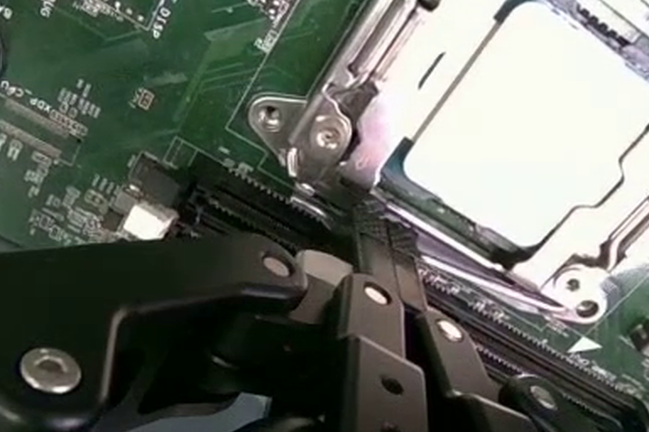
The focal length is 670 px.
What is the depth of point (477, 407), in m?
0.10
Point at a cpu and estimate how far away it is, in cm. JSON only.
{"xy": [539, 113], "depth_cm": 13.8}
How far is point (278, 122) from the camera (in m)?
0.15
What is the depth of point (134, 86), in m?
0.14
